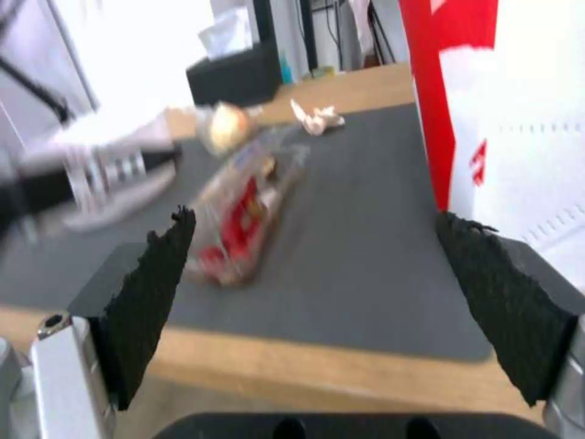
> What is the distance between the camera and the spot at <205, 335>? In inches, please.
~10.6 in
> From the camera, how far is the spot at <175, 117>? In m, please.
~0.780 m
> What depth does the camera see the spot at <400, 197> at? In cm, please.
~35.0 cm
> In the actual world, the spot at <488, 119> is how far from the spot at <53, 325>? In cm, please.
~22.7 cm
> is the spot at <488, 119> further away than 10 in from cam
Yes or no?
no
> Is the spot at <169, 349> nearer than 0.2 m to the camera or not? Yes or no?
no
